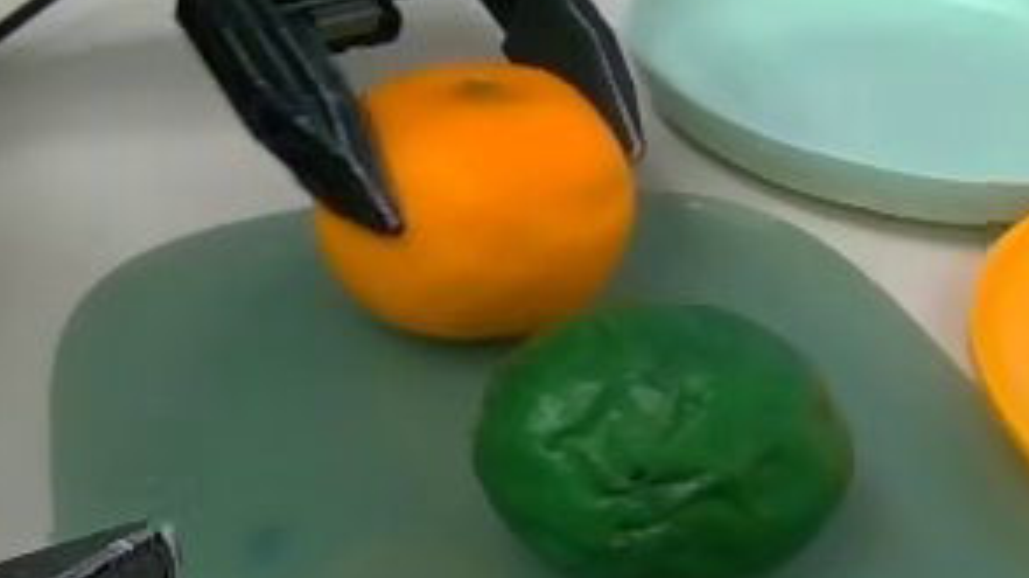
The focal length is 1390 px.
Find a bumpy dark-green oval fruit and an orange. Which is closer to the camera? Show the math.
Bumpy dark-green oval fruit: pixel (659, 443), depth ≈ 25.6 cm
Orange: pixel (512, 176), depth ≈ 30.6 cm
Depths: 25.6 < 30.6
Closer to the camera: bumpy dark-green oval fruit
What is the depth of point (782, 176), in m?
0.412
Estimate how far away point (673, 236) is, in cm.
38.5
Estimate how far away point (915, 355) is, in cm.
34.6
